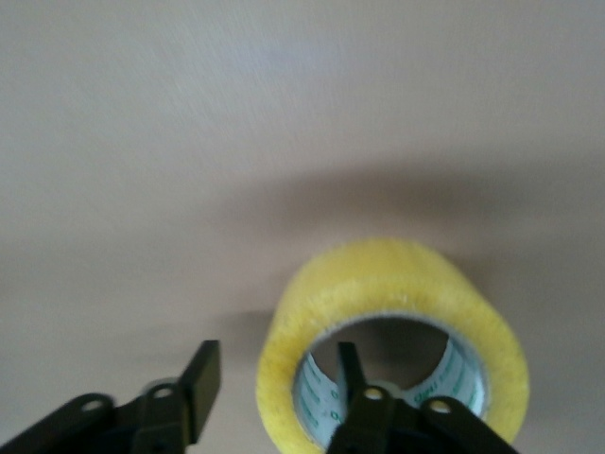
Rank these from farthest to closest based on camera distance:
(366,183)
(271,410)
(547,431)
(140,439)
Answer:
1. (547,431)
2. (366,183)
3. (271,410)
4. (140,439)

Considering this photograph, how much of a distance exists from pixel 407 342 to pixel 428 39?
14.9 centimetres

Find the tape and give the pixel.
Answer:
(397, 323)

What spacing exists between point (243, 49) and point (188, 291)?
0.127m

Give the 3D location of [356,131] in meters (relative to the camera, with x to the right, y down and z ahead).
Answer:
(0.024, -0.045, 0.171)

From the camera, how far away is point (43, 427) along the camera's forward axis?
9.9cm

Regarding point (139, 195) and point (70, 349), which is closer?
point (139, 195)

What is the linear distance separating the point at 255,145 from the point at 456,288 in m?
0.109

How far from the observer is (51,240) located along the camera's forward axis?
20.1 cm

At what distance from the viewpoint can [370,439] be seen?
89mm

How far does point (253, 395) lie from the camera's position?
0.701ft

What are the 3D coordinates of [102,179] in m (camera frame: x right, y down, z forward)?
(-0.105, -0.026, 0.189)

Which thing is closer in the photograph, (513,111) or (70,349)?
(513,111)

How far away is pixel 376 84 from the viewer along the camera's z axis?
164mm

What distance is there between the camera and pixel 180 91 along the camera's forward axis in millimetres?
174

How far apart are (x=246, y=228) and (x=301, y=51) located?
0.088 meters

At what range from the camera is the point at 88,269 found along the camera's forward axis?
203 millimetres

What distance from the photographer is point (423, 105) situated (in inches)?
6.49
